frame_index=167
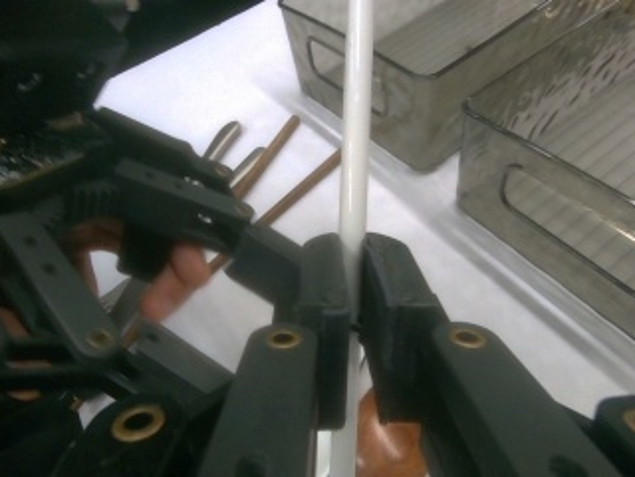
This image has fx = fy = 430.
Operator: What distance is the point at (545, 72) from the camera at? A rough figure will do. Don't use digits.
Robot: Twenty-four centimetres
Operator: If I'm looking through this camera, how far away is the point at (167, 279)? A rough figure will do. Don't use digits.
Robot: Seventeen centimetres
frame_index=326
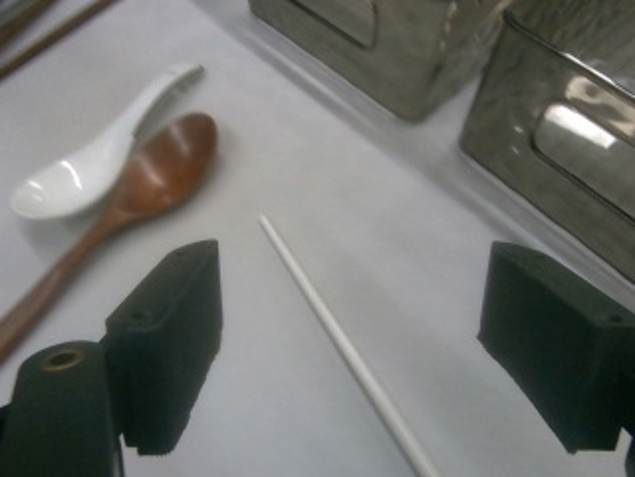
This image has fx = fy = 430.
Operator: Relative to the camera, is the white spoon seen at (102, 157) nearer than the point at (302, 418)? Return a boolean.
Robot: False
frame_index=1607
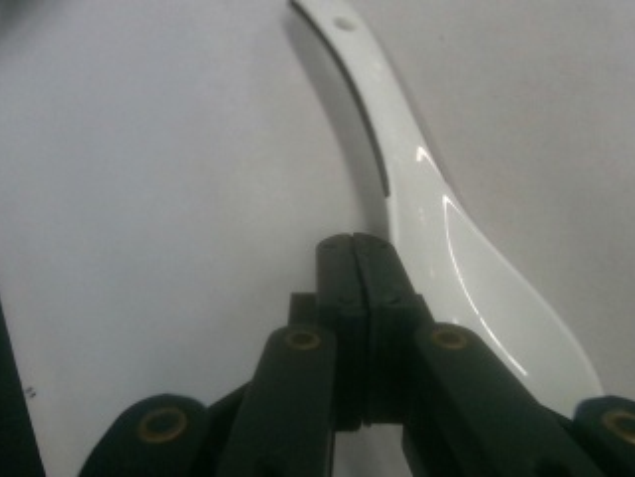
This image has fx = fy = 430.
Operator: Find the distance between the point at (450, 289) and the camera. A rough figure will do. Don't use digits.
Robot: Nine centimetres
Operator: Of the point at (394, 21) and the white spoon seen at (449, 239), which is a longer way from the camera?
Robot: The point at (394, 21)
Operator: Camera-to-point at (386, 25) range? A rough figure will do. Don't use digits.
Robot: Thirteen centimetres
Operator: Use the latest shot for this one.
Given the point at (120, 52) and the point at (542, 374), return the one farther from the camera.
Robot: The point at (120, 52)
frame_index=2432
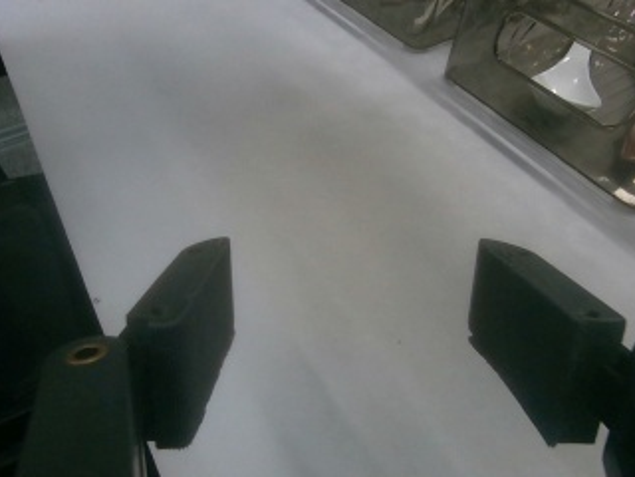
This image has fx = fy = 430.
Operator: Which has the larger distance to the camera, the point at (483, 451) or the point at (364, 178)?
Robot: The point at (364, 178)
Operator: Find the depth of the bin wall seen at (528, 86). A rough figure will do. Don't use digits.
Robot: Twenty-four centimetres
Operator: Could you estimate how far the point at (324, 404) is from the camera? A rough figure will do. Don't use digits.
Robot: Sixteen centimetres
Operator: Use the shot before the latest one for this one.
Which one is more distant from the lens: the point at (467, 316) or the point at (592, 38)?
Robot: The point at (592, 38)
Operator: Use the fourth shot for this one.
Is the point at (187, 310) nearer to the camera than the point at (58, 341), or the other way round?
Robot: The point at (187, 310)
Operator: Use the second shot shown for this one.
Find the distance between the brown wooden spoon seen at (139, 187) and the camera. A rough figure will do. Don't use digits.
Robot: Twenty-one centimetres
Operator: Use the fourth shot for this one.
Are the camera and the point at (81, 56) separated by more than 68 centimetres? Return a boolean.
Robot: False
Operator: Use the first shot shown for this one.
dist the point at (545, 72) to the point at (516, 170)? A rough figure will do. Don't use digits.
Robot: Eight centimetres
